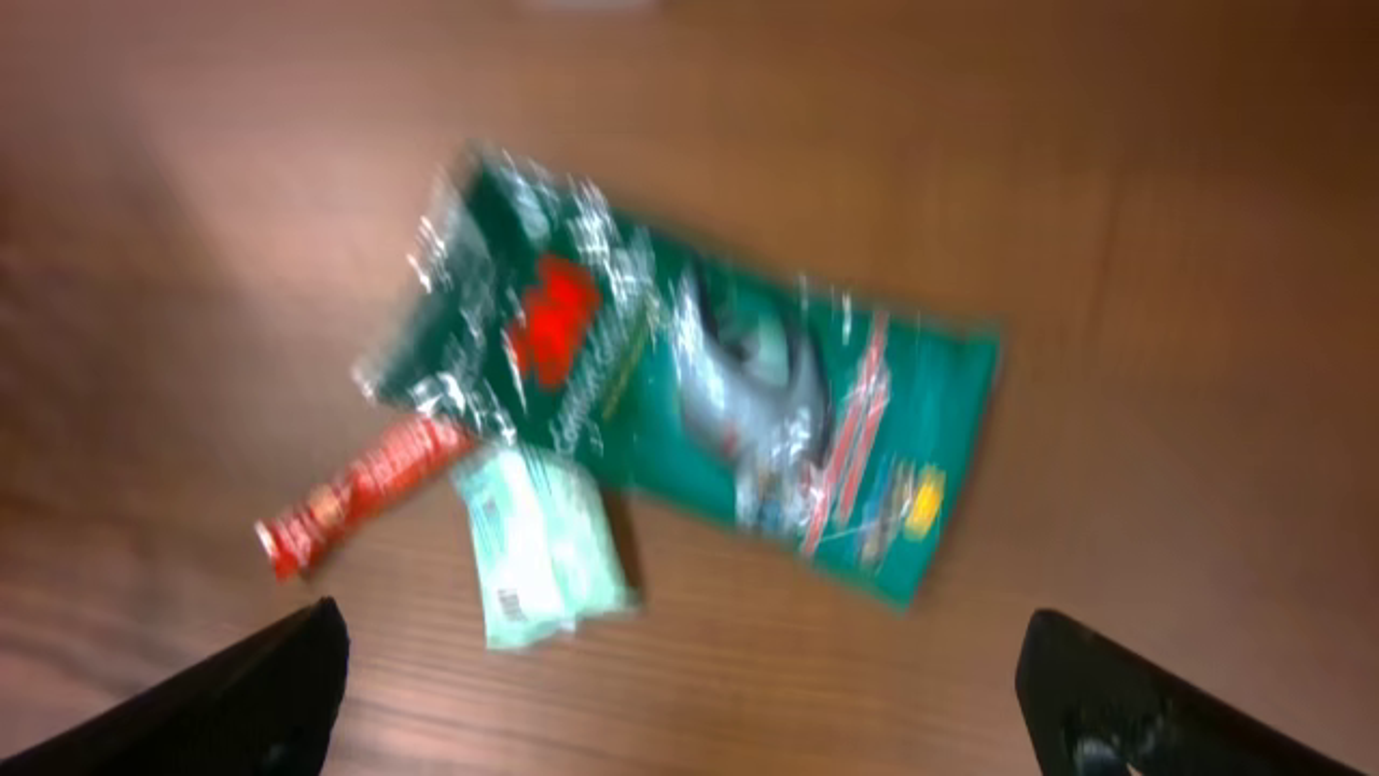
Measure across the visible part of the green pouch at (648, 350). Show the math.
Physical size ≈ 32.8 cm
Edge pixels: (412, 257), (963, 474)
Size in pixels = √((963 − 412)² + (474 − 257)²) = 592 px
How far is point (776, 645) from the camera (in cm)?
36.1
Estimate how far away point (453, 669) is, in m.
0.385
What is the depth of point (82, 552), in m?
0.427
